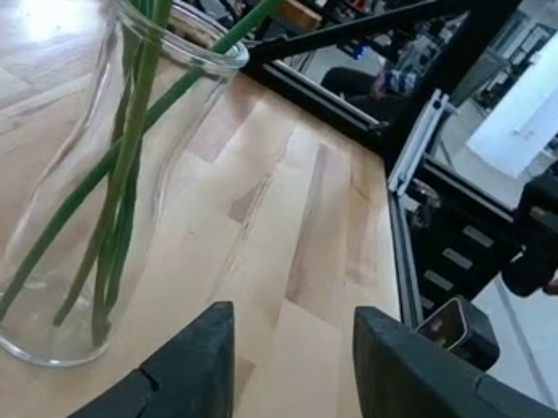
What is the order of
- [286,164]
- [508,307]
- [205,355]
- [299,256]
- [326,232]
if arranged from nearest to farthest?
1. [205,355]
2. [299,256]
3. [326,232]
4. [286,164]
5. [508,307]

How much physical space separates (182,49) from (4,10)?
405 millimetres

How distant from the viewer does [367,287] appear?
1.343ft

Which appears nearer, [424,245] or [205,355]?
[205,355]

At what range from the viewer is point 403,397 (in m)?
0.082

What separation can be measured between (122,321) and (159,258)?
60 mm

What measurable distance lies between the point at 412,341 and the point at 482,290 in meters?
0.746

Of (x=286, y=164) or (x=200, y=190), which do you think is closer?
(x=200, y=190)

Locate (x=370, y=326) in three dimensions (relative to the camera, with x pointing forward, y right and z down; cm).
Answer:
(9.6, 1.7, 2.2)

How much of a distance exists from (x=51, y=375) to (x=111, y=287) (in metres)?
0.042

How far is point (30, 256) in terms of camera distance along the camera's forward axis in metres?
0.191

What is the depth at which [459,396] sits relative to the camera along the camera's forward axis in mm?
69

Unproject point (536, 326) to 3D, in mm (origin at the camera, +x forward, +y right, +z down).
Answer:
(2906, 1407, 649)

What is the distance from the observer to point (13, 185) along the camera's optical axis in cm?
28.5

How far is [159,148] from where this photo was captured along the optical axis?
18.2 cm

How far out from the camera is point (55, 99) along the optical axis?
388 millimetres

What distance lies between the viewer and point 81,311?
21.1 cm

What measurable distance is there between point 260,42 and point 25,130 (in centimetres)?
42.9

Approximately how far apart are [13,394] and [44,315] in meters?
0.032

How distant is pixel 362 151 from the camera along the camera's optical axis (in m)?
0.707

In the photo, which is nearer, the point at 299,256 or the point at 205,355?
the point at 205,355

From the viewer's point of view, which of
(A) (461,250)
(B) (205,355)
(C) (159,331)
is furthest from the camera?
(A) (461,250)

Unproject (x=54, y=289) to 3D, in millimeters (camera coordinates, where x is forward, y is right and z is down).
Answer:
(202, -89, 32)
